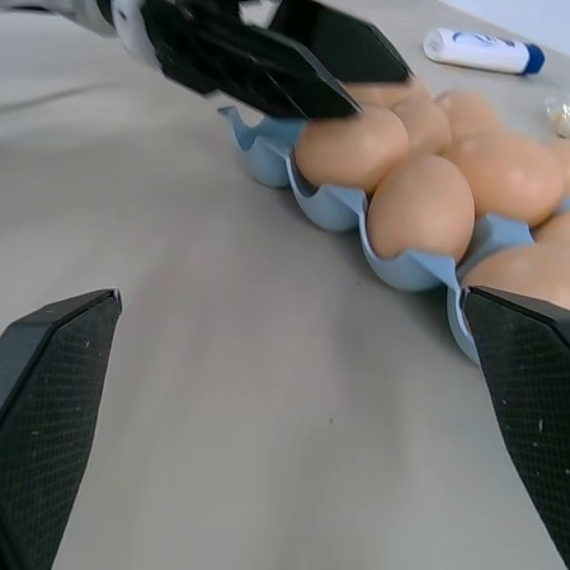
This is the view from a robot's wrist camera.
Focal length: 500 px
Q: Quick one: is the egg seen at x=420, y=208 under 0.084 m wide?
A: yep
